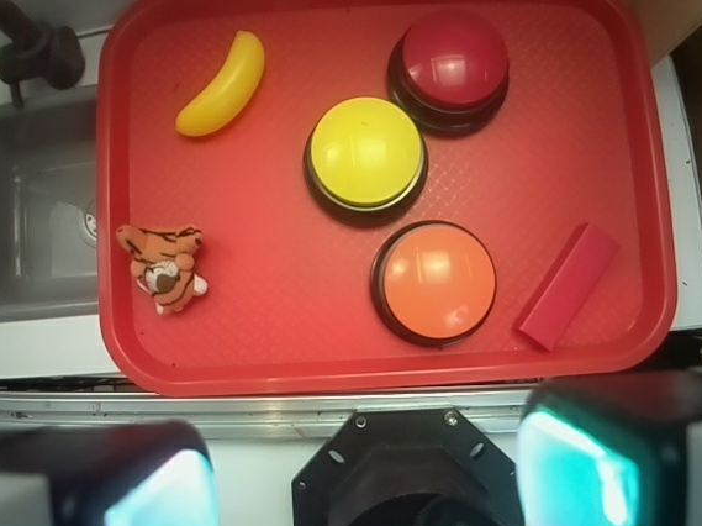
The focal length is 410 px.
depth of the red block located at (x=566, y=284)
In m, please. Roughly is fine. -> 0.29
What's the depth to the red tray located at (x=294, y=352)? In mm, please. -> 298
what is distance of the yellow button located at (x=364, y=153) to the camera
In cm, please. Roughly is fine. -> 27
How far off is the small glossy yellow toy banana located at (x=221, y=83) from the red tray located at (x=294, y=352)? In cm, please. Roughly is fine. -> 20
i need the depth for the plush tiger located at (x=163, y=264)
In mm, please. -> 276
